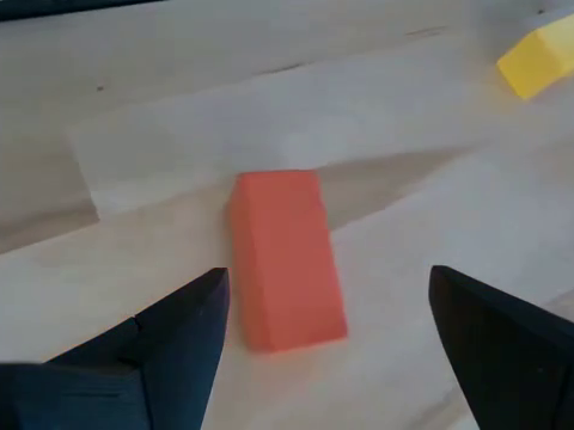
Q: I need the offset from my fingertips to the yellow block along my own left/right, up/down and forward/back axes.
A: 5.4 in right; 2.6 in up; 5.8 in forward
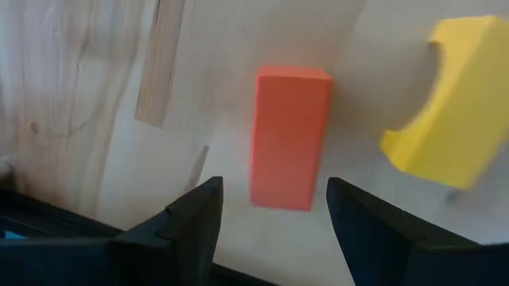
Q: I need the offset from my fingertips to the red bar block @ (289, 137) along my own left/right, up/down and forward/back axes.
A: 0.1 in right; 0.9 in up; 0.1 in forward
